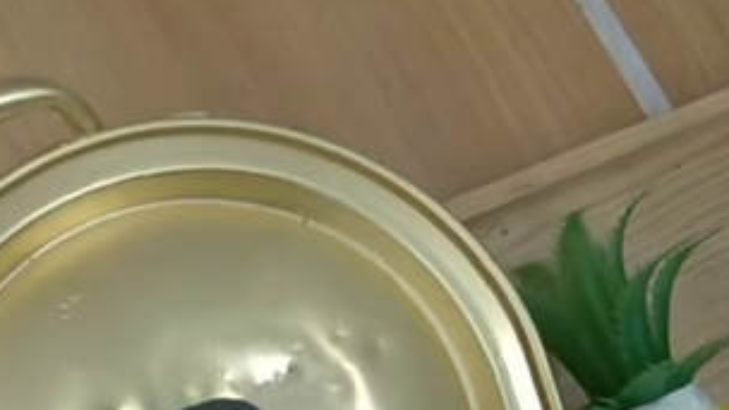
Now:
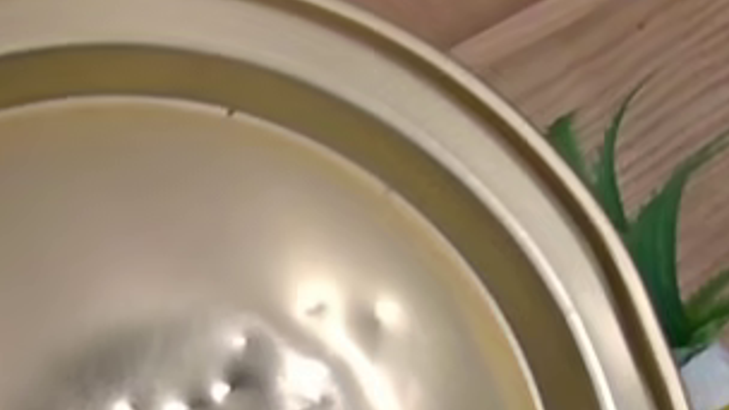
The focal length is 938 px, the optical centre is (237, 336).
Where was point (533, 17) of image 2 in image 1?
[583, 153]
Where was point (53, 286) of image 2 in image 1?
[227, 287]
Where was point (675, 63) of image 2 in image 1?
[705, 195]
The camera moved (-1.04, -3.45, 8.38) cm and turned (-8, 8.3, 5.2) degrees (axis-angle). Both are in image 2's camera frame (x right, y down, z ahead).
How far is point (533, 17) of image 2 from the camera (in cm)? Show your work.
In image 1: (583, 153)
Lens distortion: small
With the camera's turn undone = (583, 153) rotated by (8, -8.3, -5.2) degrees = (422, -2)
Disparity in x = 422 − 533 = -111 px
Pixels from centre = 422 − 237 = 185 px
Depth = (focal length × move right − pixels from centre × move ahead) ÷ disparity = (938 × (-1.04) − 185 × 8.38) ÷ (-111) = (-975.52 − 1550.3) ÷ (-111) = -2525.82 ÷ (-111) = 22.8 cm
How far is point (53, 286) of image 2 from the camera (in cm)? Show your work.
In image 1: (227, 287)
Lens distortion: small
With the camera's turn undone = (227, 287) rotated by (8, -8.3, -5.2) degrees = (78, 160)
Disparity in y = 160 − 286 = -126 px
Pixels from centre = 160 − 336 = -176 px
Depth = (focal length × move down − pixels from centre × move ahead) ÷ disparity = (938 × (-3.45) − (-176) × 8.38) ÷ (-126) = (-3236.1 − (-1474.88)) ÷ (-126) = -1761.22 ÷ (-126) = 14.0 cm
